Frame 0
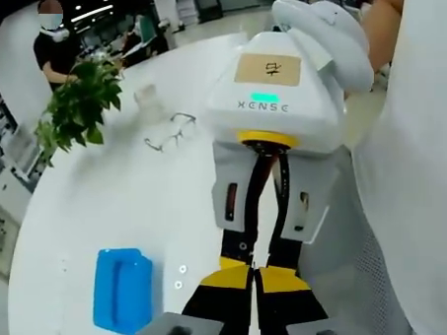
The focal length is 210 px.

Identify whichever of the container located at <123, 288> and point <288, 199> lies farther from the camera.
the container located at <123, 288>
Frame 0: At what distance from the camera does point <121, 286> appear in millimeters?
around 354 mm
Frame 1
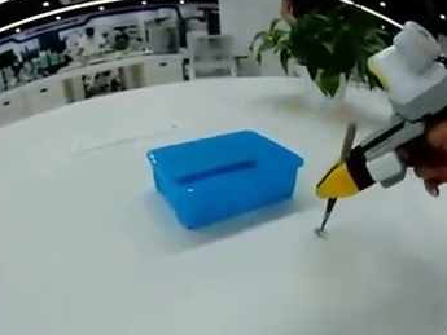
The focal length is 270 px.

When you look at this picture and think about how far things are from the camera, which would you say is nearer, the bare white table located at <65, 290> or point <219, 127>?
the bare white table located at <65, 290>
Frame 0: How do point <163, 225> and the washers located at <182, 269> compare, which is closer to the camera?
the washers located at <182, 269>
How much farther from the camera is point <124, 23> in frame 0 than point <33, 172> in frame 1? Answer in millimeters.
3612 mm
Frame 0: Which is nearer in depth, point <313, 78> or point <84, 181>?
point <313, 78>
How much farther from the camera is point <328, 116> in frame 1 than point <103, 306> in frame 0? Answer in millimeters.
411 mm
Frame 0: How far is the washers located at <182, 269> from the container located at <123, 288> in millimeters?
around 151 mm
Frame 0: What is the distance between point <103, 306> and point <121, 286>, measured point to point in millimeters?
around 66 mm
